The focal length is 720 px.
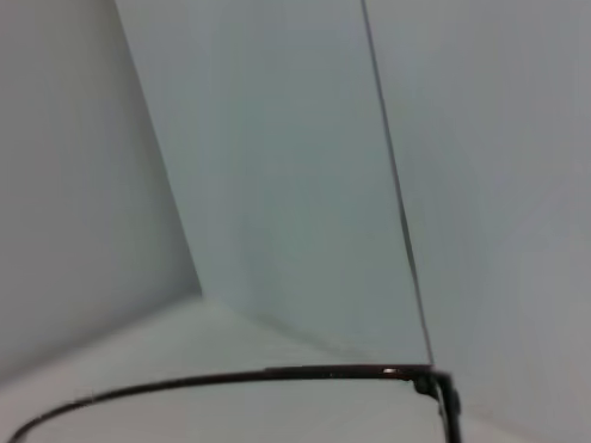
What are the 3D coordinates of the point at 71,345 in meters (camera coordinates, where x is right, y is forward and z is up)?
(-0.254, 0.811, -0.141)

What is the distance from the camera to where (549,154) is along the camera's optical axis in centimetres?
42.0

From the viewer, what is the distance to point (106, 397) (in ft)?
2.47

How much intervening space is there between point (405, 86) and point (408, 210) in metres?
0.09

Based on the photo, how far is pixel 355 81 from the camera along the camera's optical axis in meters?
0.53

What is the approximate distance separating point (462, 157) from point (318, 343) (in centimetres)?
30.5

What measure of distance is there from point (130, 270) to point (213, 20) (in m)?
0.33

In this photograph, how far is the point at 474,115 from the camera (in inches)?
17.83

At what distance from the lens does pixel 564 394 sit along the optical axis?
481mm

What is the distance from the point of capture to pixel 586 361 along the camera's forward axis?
45.6 centimetres

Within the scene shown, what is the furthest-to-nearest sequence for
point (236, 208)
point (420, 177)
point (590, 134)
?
point (236, 208)
point (420, 177)
point (590, 134)

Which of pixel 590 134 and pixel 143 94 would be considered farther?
pixel 143 94

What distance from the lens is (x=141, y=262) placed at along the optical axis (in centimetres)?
85.1

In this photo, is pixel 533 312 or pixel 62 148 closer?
pixel 533 312

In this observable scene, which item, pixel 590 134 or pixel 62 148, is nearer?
pixel 590 134

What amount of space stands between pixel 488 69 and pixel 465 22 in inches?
1.24

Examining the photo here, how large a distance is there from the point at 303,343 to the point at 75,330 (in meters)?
0.27

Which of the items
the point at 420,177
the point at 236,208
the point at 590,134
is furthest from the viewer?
the point at 236,208

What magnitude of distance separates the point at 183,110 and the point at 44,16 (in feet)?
0.56

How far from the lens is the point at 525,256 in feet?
1.52

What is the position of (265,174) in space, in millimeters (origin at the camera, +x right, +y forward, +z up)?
(-28, 677, 44)

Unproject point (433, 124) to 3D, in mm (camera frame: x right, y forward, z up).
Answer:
(91, 483, 64)

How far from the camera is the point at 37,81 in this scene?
75.0 cm
